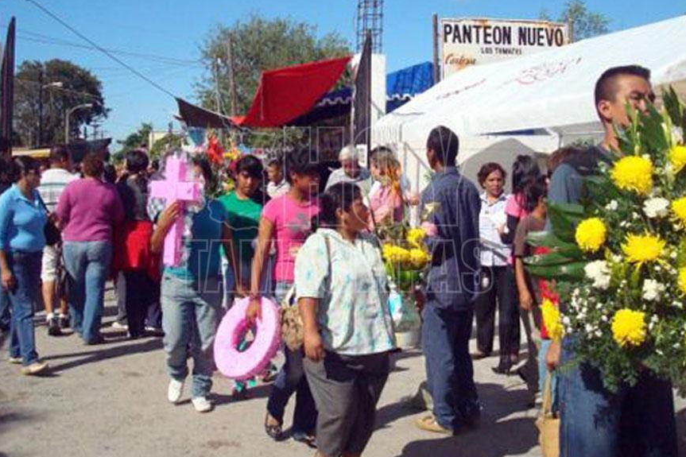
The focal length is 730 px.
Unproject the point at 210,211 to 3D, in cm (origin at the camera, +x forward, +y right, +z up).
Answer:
(561, -102, 13)

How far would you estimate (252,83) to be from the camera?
123 feet

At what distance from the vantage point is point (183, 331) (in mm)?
5528

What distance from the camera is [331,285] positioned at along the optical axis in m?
3.76

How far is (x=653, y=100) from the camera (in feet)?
9.36

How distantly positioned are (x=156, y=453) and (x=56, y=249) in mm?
4408

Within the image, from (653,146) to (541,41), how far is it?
679 inches

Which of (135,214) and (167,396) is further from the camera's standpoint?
(135,214)

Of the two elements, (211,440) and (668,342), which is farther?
(211,440)

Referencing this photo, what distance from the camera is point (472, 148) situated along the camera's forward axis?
13.3 m

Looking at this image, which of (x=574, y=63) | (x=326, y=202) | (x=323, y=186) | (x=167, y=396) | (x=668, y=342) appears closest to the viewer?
(x=668, y=342)

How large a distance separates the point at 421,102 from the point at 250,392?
5.52m

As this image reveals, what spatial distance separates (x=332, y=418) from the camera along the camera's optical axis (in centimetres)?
374

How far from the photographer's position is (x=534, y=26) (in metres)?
18.6

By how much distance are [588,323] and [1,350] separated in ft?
22.0

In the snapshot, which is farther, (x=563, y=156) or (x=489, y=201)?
(x=489, y=201)

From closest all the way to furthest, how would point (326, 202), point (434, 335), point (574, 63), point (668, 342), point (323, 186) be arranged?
point (668, 342) < point (326, 202) < point (434, 335) < point (574, 63) < point (323, 186)

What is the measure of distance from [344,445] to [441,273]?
1529mm

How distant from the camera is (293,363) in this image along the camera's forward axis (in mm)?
4796

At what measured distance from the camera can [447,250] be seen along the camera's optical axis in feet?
16.2

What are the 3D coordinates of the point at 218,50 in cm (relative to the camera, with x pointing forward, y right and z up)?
(3826, -655, 935)

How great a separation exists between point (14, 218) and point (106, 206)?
1.06 m

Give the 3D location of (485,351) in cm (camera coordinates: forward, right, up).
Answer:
(725, 142, -123)
